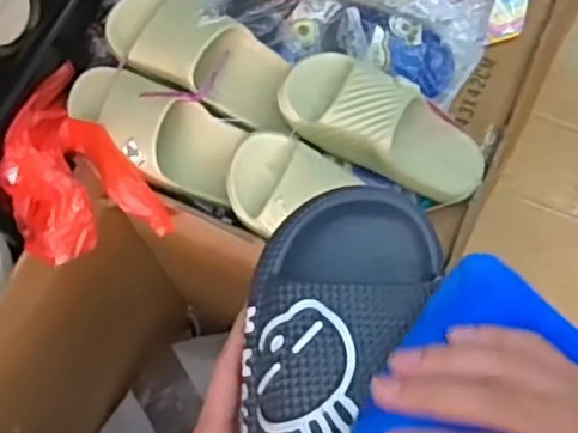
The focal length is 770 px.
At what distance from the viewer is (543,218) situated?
169.0 centimetres

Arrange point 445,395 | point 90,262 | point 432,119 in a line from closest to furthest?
1. point 445,395
2. point 432,119
3. point 90,262

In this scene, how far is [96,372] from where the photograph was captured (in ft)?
4.101

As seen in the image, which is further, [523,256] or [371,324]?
[523,256]

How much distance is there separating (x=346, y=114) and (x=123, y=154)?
225 millimetres

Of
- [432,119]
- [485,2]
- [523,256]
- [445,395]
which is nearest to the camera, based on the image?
[445,395]

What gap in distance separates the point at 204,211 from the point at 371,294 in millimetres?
417

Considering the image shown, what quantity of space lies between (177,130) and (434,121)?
0.884ft

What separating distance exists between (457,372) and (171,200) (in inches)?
19.23

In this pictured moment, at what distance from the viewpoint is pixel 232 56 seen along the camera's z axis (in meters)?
0.812

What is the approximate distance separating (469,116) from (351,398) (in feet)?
1.894

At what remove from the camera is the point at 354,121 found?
2.534ft

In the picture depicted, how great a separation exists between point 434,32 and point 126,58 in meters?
0.361

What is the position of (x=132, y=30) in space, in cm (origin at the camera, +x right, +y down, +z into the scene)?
(-16.3, -19.4, 81.2)

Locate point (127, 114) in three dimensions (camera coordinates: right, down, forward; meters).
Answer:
(-0.163, -0.103, 0.786)

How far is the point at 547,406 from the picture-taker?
353 mm

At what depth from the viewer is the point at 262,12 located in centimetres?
87.0

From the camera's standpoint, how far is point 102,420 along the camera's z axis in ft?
4.138

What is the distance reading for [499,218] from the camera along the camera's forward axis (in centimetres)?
171.0

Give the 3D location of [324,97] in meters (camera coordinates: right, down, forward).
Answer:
(0.037, -0.121, 0.790)

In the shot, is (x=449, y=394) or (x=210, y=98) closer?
(x=449, y=394)

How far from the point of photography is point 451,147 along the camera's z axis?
830mm

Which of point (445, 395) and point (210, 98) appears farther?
point (210, 98)
